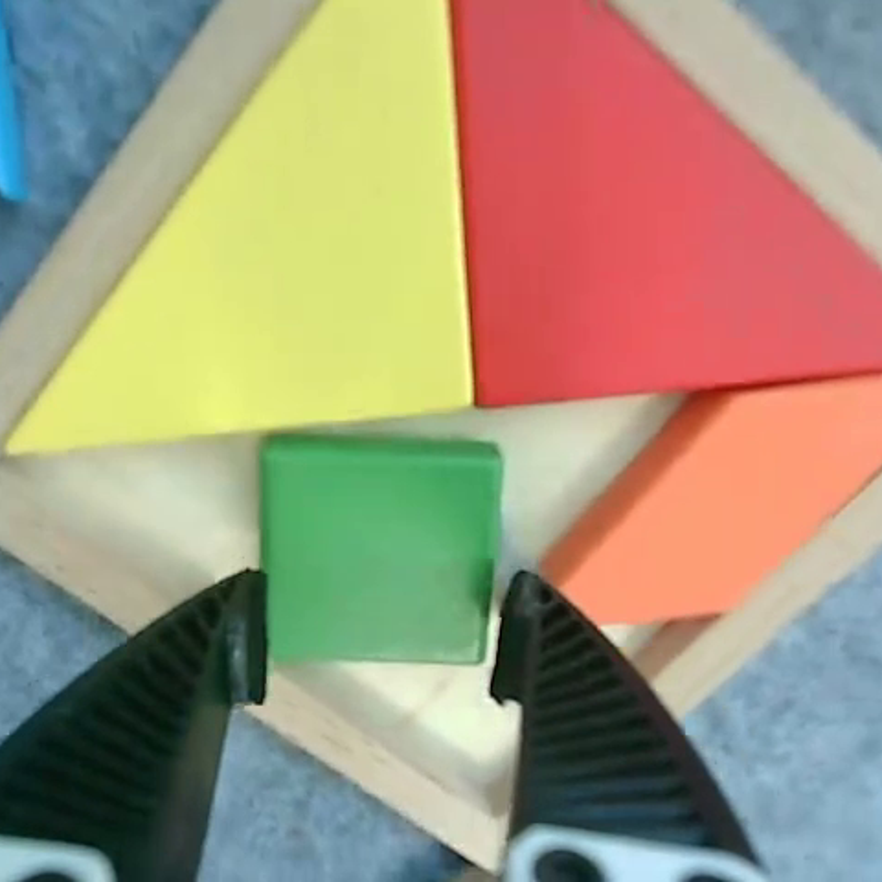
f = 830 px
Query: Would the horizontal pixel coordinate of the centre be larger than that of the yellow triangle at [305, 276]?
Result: yes
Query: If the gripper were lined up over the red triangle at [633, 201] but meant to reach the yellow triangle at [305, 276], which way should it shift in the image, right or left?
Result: left
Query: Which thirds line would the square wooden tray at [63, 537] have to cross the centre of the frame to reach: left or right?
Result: right
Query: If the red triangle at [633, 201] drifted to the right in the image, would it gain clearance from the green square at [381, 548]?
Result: yes
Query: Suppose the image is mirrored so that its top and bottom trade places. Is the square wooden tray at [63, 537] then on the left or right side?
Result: left
